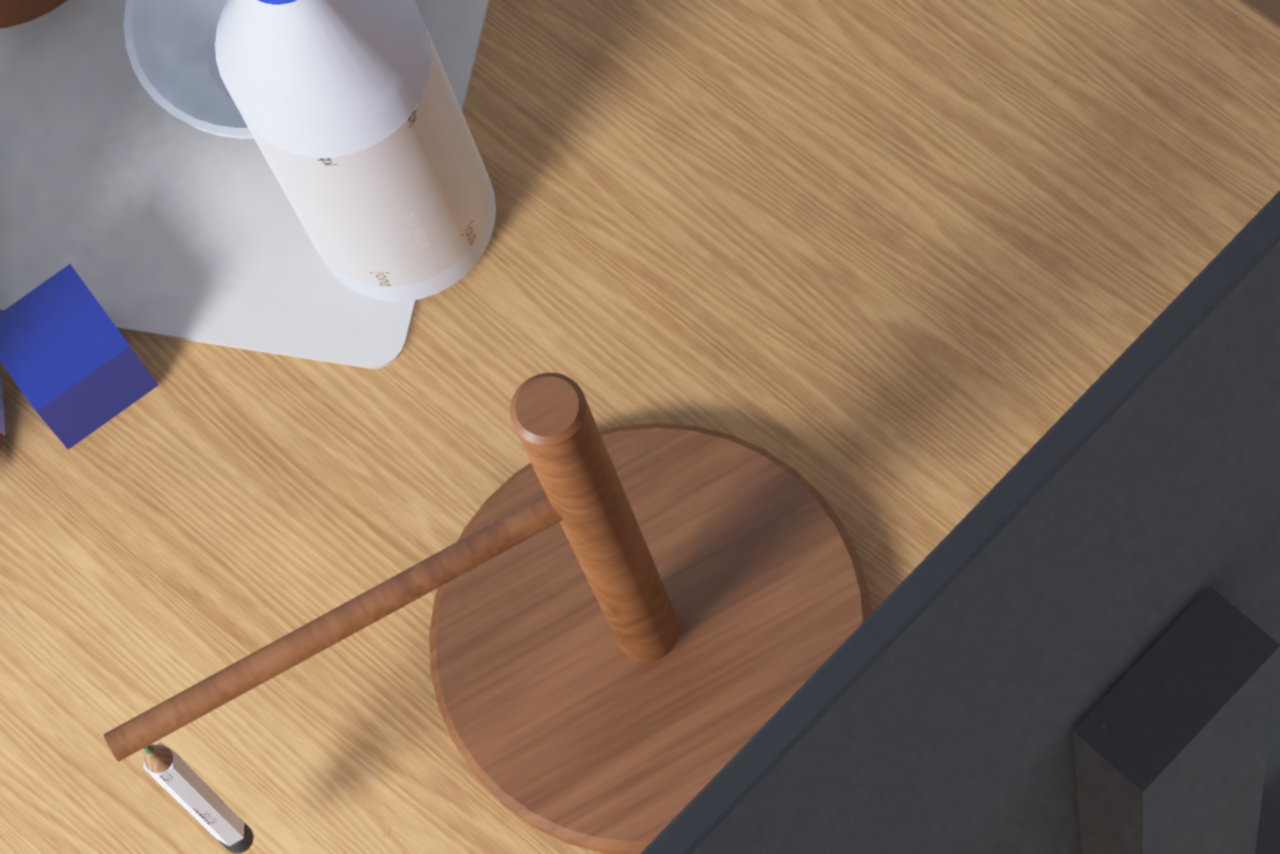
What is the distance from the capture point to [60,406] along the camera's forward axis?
4.297 ft

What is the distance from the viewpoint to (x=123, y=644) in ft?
4.311

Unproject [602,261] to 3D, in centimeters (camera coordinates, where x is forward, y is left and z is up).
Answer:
(134.0, 1.4, 6.1)

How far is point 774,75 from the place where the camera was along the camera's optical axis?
4.452ft

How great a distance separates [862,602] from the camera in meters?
1.268

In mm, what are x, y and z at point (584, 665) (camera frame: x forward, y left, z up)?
(1273, 20, -84)

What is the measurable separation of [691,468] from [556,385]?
0.777 feet

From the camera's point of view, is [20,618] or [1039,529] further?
[20,618]

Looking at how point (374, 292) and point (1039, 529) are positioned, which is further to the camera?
point (374, 292)

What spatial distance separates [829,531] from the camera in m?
1.278

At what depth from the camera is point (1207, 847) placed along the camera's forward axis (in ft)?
3.647

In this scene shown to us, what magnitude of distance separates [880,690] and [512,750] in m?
0.488

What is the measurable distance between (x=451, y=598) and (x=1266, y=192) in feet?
1.085

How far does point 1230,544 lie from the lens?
970 mm

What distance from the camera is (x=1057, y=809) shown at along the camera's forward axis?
103.6 cm

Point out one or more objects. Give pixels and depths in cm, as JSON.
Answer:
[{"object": "pencil", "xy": [197, 798], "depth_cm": 118.1}]

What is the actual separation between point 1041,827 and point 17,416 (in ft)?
1.586

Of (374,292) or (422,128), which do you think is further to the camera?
(374,292)
